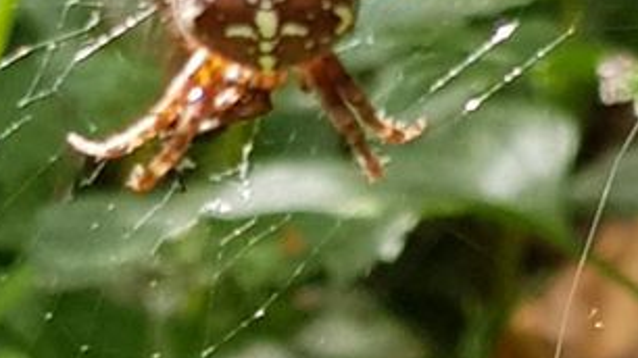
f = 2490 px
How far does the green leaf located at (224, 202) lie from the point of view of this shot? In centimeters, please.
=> Roughly 23.3 cm.
